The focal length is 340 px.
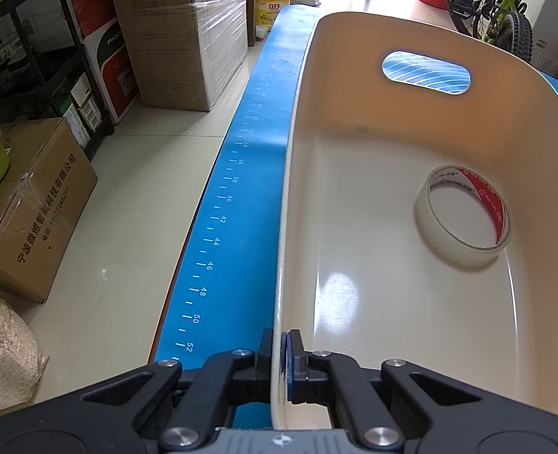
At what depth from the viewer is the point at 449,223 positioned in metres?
0.25

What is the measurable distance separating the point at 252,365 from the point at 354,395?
1.50 inches

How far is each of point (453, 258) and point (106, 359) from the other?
0.66 m

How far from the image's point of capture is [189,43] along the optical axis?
0.79m

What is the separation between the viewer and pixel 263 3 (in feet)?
3.79

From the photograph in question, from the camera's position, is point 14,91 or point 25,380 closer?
point 25,380

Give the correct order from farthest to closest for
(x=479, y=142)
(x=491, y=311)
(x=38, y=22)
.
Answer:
(x=38, y=22) > (x=479, y=142) > (x=491, y=311)

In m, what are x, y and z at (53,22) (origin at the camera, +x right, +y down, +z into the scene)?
(-0.573, -0.541, 0.616)

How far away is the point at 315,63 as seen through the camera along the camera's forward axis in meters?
0.22

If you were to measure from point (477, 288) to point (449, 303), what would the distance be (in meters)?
0.03

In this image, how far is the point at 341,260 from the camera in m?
0.23

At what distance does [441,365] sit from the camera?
0.632 feet

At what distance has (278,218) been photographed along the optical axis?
0.830ft

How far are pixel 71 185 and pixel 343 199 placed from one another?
0.74m

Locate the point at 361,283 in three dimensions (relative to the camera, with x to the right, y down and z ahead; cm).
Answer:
(5.5, 3.8, 22.4)

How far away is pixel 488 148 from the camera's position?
0.27 m

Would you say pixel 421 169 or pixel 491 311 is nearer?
pixel 491 311

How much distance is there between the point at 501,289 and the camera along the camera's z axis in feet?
0.72

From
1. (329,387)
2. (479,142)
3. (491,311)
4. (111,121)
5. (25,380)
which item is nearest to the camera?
(329,387)

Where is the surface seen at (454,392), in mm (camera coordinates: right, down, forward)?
(42, 38, 66)

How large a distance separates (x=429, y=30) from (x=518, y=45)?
51.2 cm

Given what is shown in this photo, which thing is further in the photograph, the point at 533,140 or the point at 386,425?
the point at 533,140
